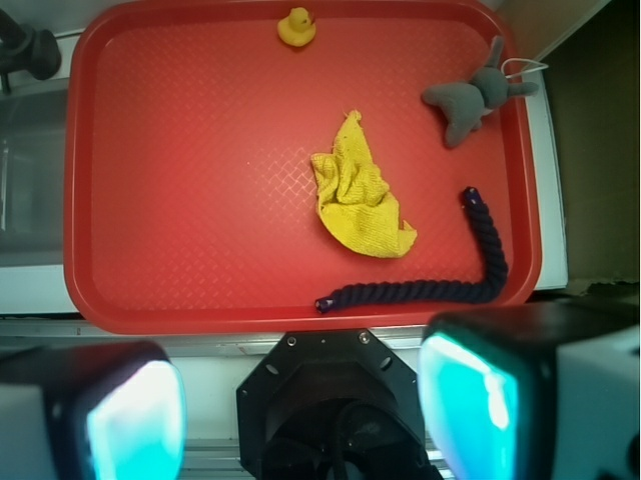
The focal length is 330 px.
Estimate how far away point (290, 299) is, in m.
0.281
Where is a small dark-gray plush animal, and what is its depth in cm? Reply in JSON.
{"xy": [465, 100], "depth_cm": 27.2}
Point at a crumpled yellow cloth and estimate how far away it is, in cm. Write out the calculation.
Location: (360, 199)
Edge pixels: (317, 212), (384, 180)
Size in the image = sqrt((384 - 317)**2 + (212 - 180)**2) = 74 px
Actual size ~ 5.9 cm
Depth = focal length * actual size / size in the image = 330 * 5.9 / 74 = 26.3 cm
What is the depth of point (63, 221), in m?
0.267
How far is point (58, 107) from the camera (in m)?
0.299
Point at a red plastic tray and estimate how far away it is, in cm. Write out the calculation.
Location: (199, 301)
Edge pixels: (66, 166), (530, 166)
Size in the image = 530 - 66 = 464 px
Actual size ~ 40.4 cm
Depth = focal length * actual size / size in the image = 330 * 40.4 / 464 = 28.7 cm
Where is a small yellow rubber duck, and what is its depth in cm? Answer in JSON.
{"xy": [295, 27], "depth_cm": 28.6}
